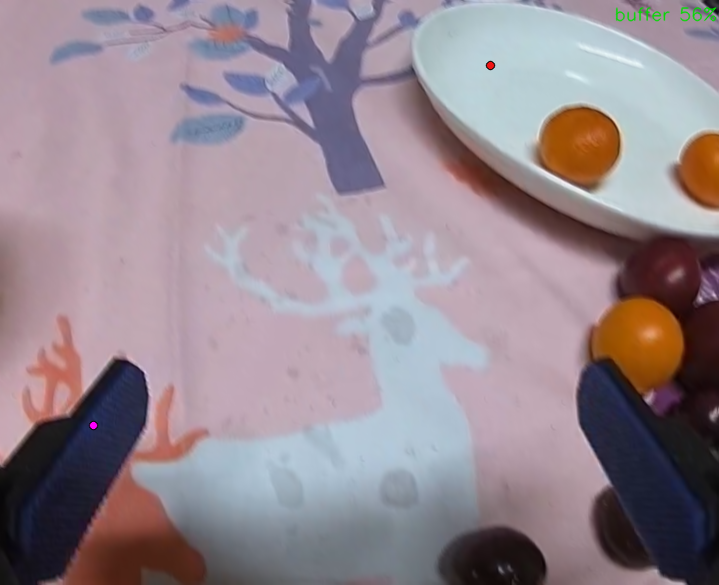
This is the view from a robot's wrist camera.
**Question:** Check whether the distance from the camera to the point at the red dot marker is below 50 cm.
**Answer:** yep

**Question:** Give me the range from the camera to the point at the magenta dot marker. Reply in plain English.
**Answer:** It's about 8.6 cm away.

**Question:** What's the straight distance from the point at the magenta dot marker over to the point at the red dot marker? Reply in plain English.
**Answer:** roughly 33.5 cm

